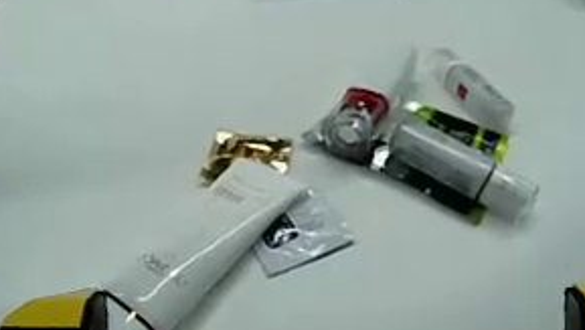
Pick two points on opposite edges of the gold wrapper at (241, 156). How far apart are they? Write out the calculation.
True size ≈ 6.7 cm
Opposite edges: (207, 156), (290, 156)
Apparent size = 290 - 207 = 83 px
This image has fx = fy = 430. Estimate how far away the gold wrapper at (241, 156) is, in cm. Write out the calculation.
Depth = focal length × true size / apparent size = 430 × 6.7 / 83 = 34.7 cm
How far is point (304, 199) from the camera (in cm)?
30.3
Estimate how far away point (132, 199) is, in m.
0.286
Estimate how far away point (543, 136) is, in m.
0.398
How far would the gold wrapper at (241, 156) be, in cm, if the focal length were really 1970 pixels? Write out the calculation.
Depth = focal length × true size / apparent size = 1970 × 6.7 / 83 = 159.0 cm
